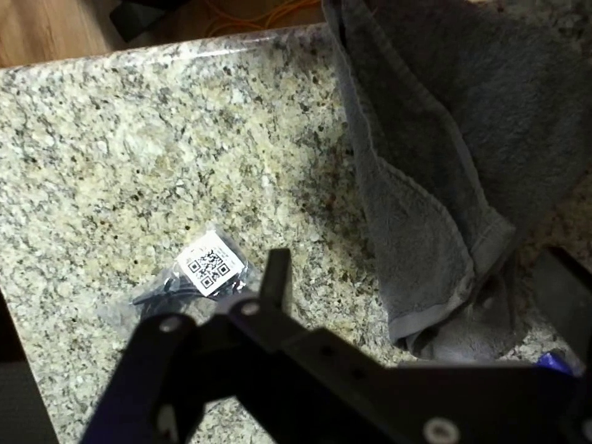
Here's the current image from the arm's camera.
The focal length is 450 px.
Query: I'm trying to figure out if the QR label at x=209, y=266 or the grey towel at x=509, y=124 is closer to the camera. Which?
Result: The grey towel
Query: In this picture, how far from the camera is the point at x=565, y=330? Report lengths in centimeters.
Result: Approximately 13.6 cm
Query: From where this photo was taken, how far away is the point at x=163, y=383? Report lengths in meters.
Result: Approximately 0.090 m
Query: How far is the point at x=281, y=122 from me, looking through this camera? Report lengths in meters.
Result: Approximately 0.439 m
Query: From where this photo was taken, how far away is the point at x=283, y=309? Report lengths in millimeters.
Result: Approximately 130 mm
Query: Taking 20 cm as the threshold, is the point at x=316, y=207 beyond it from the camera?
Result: Yes
